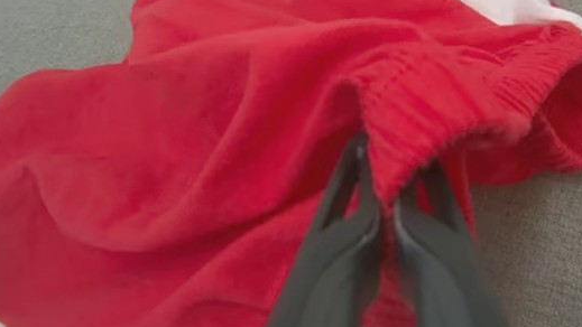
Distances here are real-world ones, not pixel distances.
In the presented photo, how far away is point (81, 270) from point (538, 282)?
152 millimetres

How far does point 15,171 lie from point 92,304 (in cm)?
5.7

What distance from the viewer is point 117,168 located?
202 millimetres

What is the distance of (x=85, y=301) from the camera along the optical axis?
0.677 ft

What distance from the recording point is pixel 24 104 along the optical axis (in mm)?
239

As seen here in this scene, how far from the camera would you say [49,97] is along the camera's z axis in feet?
0.764

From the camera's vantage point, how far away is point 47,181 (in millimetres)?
209

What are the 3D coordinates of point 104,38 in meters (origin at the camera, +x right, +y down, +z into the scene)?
(-0.108, -0.075, 0.346)

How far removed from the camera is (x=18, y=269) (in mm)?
222

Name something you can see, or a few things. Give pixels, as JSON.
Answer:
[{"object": "waistband", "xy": [389, 179]}]

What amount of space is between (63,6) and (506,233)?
339mm

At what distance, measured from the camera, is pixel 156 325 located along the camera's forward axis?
18.3 centimetres

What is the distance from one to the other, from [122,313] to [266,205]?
6.8cm

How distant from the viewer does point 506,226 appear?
0.183 metres

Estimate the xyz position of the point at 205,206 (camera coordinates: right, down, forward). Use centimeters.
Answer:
(-2.3, 1.2, 16.8)
